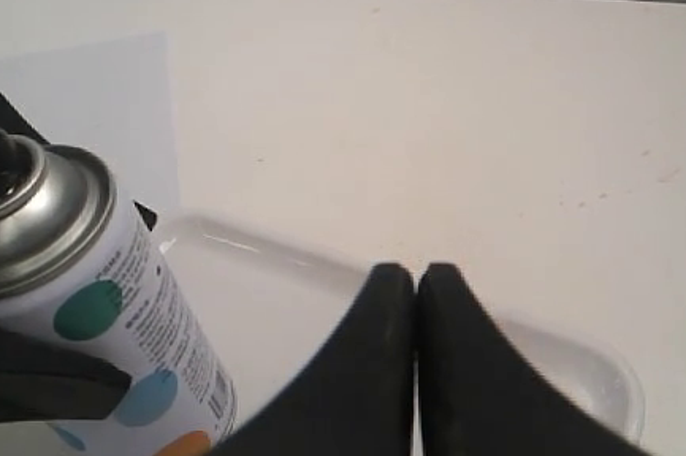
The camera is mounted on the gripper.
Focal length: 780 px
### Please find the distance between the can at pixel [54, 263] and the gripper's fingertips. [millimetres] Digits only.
119

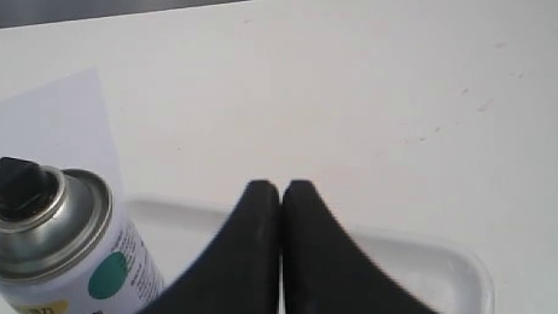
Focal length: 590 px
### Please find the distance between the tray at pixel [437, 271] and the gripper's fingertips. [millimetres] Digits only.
260

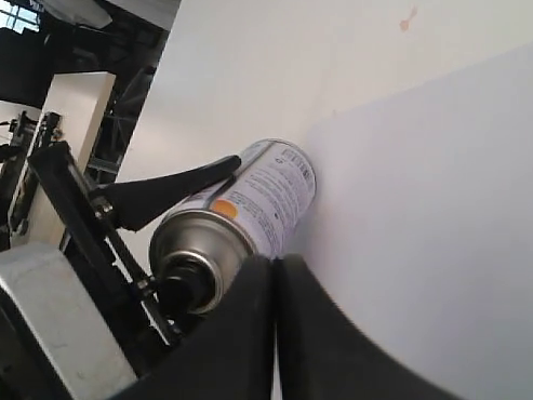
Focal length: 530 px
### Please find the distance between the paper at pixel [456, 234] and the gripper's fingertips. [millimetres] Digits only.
154

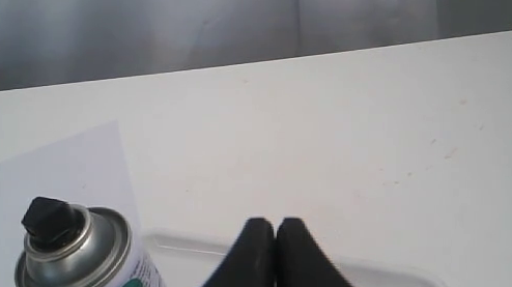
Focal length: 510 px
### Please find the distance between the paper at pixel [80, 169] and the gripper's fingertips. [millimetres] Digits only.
437

